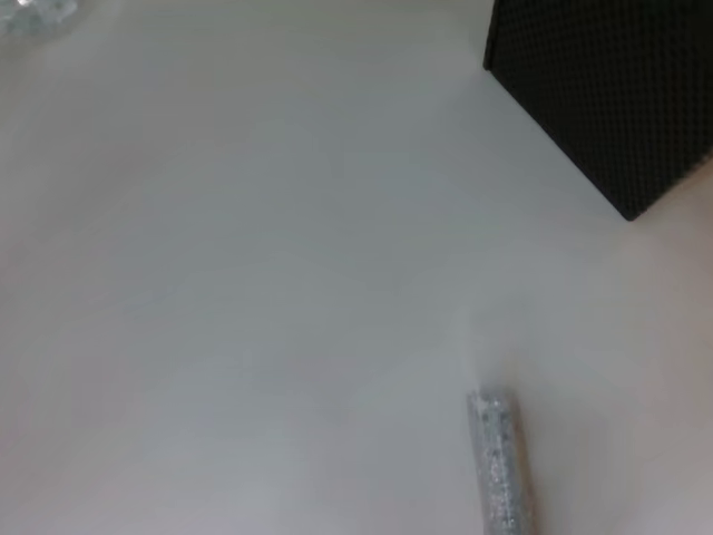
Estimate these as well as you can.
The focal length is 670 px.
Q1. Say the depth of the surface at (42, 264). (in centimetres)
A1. 22.0 cm

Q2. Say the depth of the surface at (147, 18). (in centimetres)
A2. 23.7 cm

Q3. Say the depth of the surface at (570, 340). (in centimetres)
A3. 20.3 cm

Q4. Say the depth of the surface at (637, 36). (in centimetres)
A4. 14.8 cm

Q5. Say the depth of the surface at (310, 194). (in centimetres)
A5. 21.9 cm

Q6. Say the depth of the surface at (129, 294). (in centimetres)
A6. 21.6 cm

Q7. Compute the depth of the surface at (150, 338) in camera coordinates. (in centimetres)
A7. 21.2 cm

